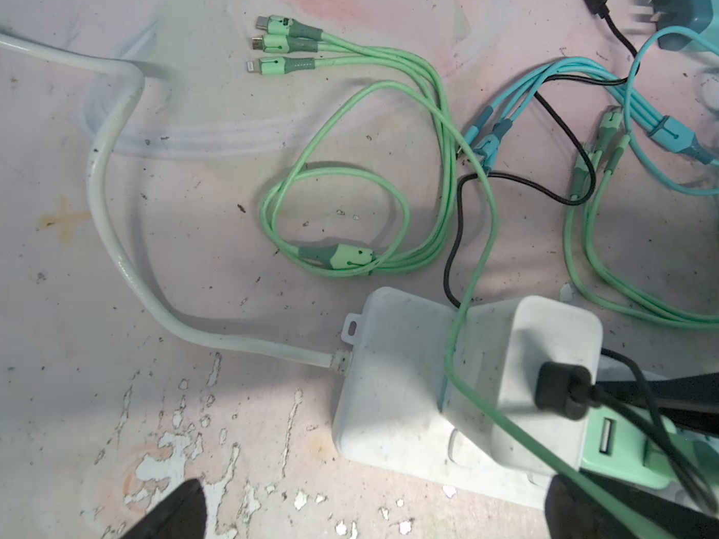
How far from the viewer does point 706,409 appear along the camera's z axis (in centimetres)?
11.0

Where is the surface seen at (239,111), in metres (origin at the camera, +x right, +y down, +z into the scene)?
(-0.069, -0.084, 0.210)

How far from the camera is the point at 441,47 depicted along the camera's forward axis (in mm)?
235

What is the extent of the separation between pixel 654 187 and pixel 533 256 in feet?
0.355

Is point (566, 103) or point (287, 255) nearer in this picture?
point (287, 255)

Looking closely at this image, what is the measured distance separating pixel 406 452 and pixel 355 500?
5.1cm

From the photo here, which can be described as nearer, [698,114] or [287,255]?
[287,255]

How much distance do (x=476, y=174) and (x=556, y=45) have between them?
0.116m

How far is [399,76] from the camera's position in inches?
8.96

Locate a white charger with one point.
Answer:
(523, 362)

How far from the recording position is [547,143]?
23.1cm

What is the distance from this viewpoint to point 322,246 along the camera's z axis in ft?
0.655

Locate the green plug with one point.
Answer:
[624,452]

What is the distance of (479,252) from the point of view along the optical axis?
8.30 inches

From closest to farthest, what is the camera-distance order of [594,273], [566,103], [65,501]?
[65,501], [594,273], [566,103]

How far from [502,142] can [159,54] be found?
21.1 centimetres

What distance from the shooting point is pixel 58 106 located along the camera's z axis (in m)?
0.199

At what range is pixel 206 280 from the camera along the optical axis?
0.622ft

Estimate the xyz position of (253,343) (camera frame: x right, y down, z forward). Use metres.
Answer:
(-0.056, 0.038, 0.186)
